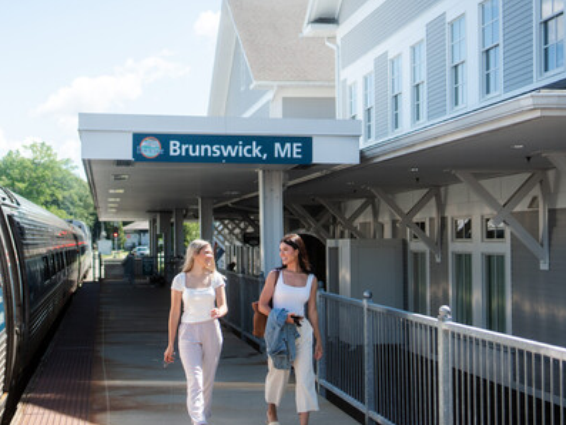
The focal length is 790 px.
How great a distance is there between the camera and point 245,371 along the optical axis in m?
10.5

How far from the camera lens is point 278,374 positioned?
6527mm

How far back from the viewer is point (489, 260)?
13.0 meters

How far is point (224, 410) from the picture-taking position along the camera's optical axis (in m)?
7.97

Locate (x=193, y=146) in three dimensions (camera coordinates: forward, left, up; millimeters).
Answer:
(9850, 1124, 828)

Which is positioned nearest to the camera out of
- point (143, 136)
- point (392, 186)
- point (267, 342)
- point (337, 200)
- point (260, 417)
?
point (267, 342)

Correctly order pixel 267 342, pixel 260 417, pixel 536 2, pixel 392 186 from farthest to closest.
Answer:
pixel 392 186 → pixel 536 2 → pixel 260 417 → pixel 267 342

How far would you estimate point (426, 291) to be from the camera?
1524cm

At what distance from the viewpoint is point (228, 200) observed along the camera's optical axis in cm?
2135

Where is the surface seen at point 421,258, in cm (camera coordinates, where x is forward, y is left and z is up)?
(1577, -271, -92)

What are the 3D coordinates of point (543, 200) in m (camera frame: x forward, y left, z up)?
(11.07, -3.53, 0.16)

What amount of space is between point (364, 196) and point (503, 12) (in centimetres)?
584

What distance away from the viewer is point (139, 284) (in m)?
31.8

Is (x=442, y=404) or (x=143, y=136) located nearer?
(x=442, y=404)

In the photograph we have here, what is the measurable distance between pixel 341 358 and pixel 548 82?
5.50 metres

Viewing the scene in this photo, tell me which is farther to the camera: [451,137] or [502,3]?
[502,3]

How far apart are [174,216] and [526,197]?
19.6 metres

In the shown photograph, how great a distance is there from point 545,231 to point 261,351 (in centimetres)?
439

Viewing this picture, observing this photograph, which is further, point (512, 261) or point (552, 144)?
point (512, 261)

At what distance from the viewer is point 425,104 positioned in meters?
15.5

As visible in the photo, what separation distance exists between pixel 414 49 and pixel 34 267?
8657 mm

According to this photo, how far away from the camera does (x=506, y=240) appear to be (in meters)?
12.3

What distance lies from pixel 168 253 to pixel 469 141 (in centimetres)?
2429
